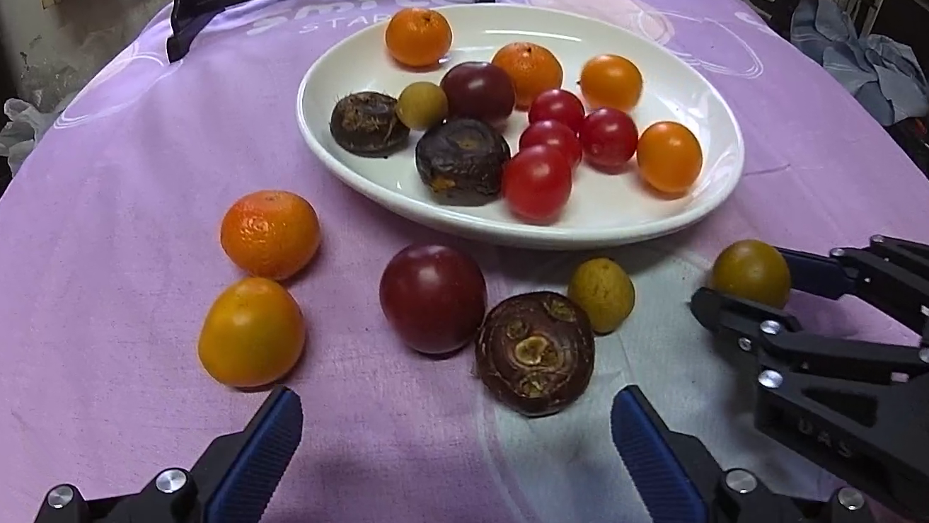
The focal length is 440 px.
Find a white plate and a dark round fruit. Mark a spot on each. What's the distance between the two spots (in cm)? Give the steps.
White plate: at (609, 208), depth ≈ 19.7 cm
Dark round fruit: at (432, 288), depth ≈ 14.2 cm
Offset in the image plane ≈ 8.9 cm
Depth offset = 19.7 − 14.2 = 5.5 cm
Straight-line distance = √(offset in the image plane² + depth offset²) = √(8.9² + 5.5²) = 10.5 cm
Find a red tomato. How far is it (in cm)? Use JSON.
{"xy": [609, 135], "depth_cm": 19.6}
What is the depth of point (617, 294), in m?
0.15
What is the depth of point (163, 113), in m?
0.27
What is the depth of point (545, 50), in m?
0.23
